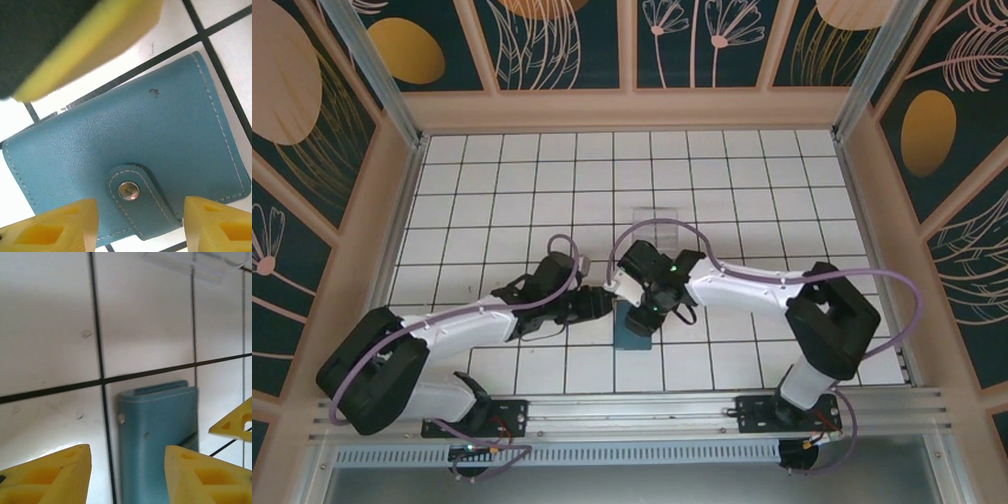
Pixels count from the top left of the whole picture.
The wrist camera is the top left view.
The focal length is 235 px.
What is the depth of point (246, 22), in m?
0.113
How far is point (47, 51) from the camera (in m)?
0.037
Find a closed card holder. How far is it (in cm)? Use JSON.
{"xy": [123, 139], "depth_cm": 10.9}
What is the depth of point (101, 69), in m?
0.124
